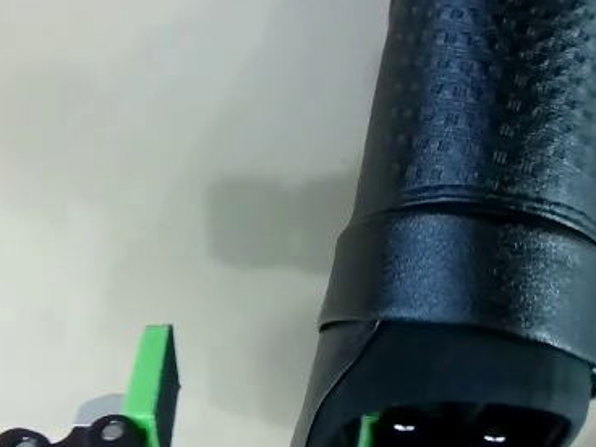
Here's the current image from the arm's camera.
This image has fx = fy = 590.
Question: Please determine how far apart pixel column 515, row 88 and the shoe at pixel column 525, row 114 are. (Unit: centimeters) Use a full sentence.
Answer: Pixel column 515, row 88 and the shoe at pixel column 525, row 114 are 0.6 cm apart.

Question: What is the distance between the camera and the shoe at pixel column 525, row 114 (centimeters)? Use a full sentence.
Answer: By my estimate, the shoe at pixel column 525, row 114 is 11.5 cm from the camera.

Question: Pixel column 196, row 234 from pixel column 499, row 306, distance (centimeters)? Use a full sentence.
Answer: Pixel column 196, row 234 and pixel column 499, row 306 are 12.7 cm apart.

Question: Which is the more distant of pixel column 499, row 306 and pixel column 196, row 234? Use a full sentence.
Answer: For pixel column 499, row 306 versus pixel column 196, row 234, the deeper object is pixel column 196, row 234.

